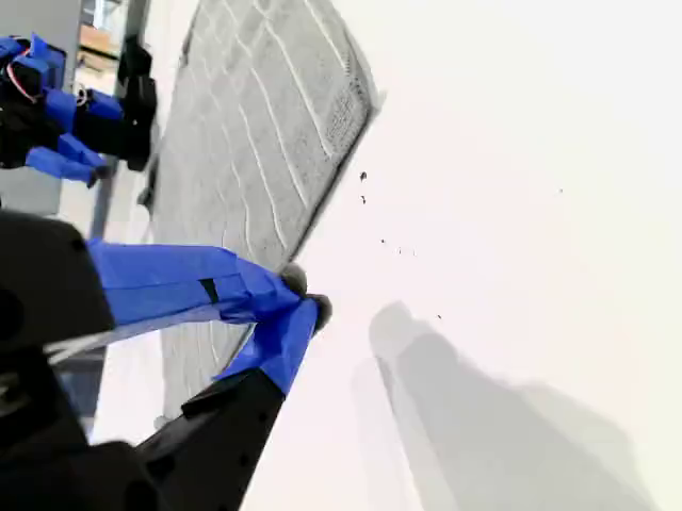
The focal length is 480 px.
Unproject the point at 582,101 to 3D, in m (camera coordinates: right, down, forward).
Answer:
(0.049, -0.032, 0.100)

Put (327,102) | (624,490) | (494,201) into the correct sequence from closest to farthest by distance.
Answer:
(624,490) < (494,201) < (327,102)

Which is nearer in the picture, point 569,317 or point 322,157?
point 569,317

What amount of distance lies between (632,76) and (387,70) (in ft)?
0.268

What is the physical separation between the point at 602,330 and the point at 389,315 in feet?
0.199

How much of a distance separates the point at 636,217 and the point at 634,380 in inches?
1.13

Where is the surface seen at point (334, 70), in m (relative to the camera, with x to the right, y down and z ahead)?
(-0.004, -0.069, 0.181)

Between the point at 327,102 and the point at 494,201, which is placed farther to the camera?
the point at 327,102

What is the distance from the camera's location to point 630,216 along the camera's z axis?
0.088m

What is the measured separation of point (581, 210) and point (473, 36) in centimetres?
5.8

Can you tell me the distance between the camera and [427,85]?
0.138m

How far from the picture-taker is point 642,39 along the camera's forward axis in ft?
0.298

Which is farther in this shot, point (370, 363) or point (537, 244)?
point (370, 363)

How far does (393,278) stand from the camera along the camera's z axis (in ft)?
0.457

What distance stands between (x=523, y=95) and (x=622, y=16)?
0.077ft

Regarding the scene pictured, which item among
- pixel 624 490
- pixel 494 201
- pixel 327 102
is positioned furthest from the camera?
pixel 327 102

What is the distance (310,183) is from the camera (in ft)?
0.619

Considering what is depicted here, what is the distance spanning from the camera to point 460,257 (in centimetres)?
11.8

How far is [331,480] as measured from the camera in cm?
15.1

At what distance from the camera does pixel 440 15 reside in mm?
138

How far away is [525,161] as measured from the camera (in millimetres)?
109

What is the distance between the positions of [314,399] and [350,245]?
2.17 inches

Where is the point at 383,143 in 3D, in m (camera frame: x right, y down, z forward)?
(0.012, -0.036, 0.153)
